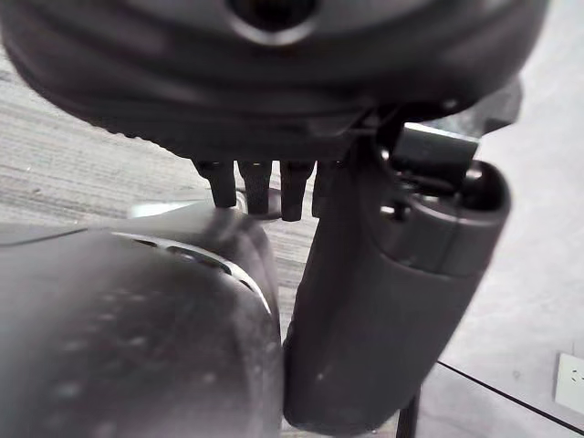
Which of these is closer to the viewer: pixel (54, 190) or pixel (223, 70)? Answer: pixel (223, 70)
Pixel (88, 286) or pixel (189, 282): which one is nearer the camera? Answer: pixel (88, 286)
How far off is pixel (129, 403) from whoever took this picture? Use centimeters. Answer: 4.8 cm
